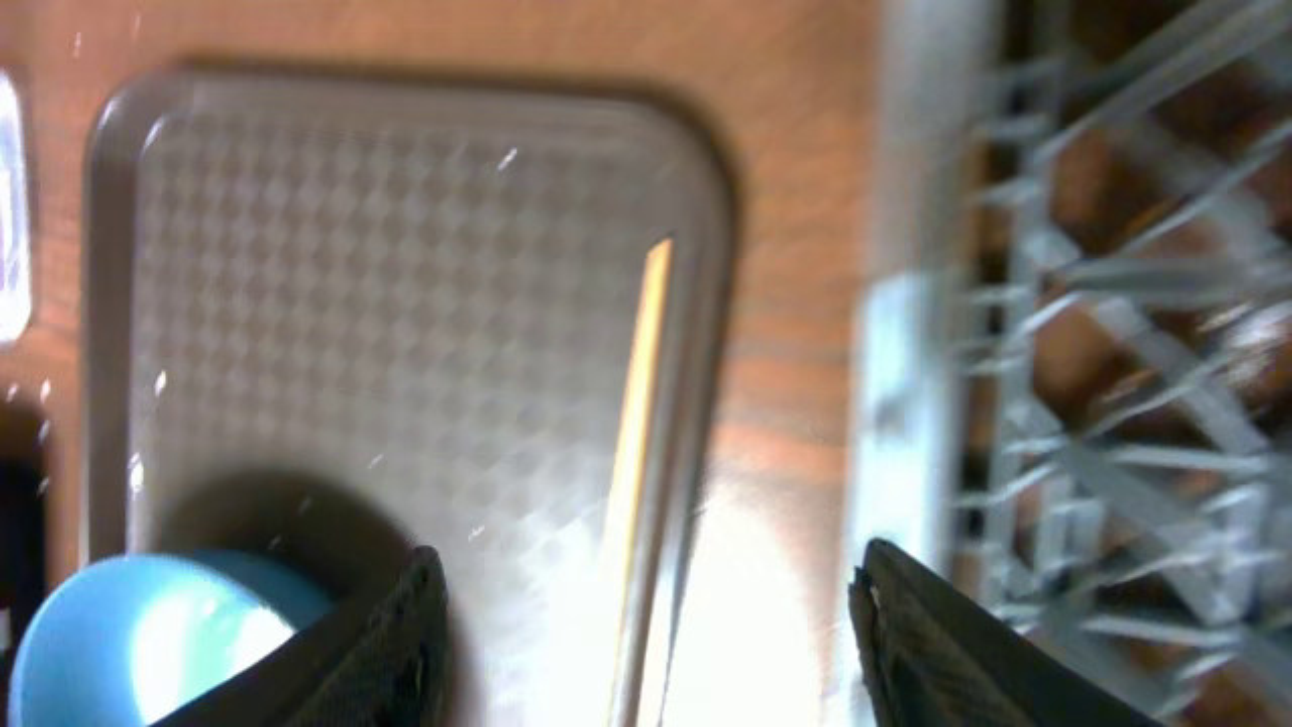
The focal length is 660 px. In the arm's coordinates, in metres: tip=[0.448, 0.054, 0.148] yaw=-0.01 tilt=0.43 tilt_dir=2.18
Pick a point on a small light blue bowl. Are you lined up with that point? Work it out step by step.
Small light blue bowl: at (154, 625)
Going straight down, the gripper lands at: (749, 418)
Error right in the image ≈ -0.287 m
Error up in the image ≈ -0.115 m
Image right, in the arm's axes = (cos(yaw), sin(yaw)) = (cos(-0.01), sin(-0.01)) = (1.000, -0.010)
Image up, in the arm's axes = (-sin(yaw), cos(yaw)) = (0.010, 1.000)
Move = error right × image right + error up × image up = -0.287 × (1.000, -0.010) + (-0.115) × (0.010, 1.000) = (-0.288, -0.112) m
Goal = tip + move = (0.448, 0.054) + (-0.288, -0.112) = (0.160, -0.058) m
Distance to move = √((-0.288)² + (-0.112)²) = 0.309 m
Lined up (within 0.02 m)? 0.309 ≥ 0.02, so no
